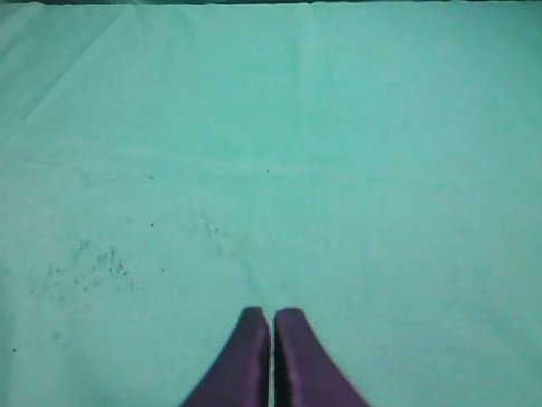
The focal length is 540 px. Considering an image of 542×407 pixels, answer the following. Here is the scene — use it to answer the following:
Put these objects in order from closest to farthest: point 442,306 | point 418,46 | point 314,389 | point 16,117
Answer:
point 314,389, point 442,306, point 16,117, point 418,46

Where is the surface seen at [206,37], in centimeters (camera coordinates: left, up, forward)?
(7.2, 18.5, 60.3)

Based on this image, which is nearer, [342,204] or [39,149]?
[342,204]

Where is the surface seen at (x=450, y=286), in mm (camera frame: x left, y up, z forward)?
(-101, -46, 309)

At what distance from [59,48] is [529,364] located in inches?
21.64

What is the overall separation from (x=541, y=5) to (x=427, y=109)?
0.280 metres

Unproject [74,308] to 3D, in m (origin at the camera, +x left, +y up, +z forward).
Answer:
(0.110, -0.059, 0.309)

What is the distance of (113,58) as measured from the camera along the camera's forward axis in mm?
572

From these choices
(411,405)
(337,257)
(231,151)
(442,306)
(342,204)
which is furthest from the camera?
(231,151)

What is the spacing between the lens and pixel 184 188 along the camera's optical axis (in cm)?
39.1

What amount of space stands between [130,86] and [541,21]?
437mm

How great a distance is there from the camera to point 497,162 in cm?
39.6

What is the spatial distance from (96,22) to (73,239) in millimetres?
396

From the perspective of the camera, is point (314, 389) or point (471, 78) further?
point (471, 78)

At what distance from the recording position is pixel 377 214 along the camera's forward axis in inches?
14.12

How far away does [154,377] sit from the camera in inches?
10.73

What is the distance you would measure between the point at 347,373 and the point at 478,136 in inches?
9.39

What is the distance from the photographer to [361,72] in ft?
1.692

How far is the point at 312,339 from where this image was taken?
0.100 metres

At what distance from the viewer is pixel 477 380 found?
0.264m

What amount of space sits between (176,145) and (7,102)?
18.9 centimetres

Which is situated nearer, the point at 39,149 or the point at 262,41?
the point at 39,149

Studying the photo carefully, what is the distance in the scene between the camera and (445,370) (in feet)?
0.882
